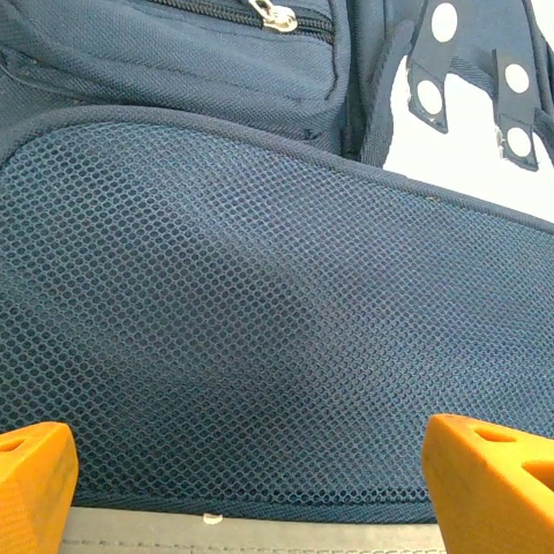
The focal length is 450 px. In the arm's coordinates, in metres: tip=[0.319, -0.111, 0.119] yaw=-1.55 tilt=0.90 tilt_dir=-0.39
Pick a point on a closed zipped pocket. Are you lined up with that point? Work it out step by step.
Closed zipped pocket: pixel (164, 45)
Going straight down, the gripper lands at: (198, 437)
Gap right in the picture ≈ -0.019 m
Gap up in the picture ≈ 0.117 m
Picture right, in the arm's axes = (cos(yaw), sin(yaw)) = (cos(-1.55), sin(-1.55)) = (0.021, -1.000)
Picture up, in the arm's axes = (-sin(yaw), cos(yaw)) = (1.000, 0.021)
Move = gap right × picture right + gap up × picture up = -0.019 × (0.021, -1.000) + 0.117 × (1.000, 0.021) = (0.117, 0.021) m
New position = tip + move = (0.319, -0.111) + (0.117, 0.021) = (0.436, -0.090) m
Distance to move = √(0.117² + 0.021²) = 0.119 m
Lined up (within 0.02 m)? 0.119 ≥ 0.02, so no
